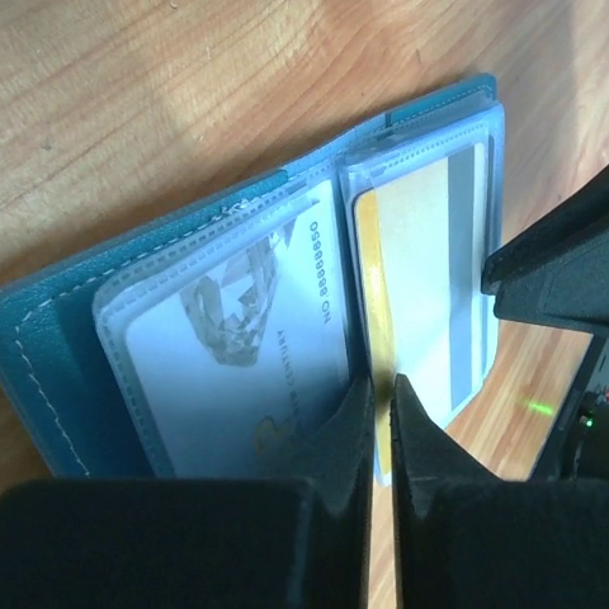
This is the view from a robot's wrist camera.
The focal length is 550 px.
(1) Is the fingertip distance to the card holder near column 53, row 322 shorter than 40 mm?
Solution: no
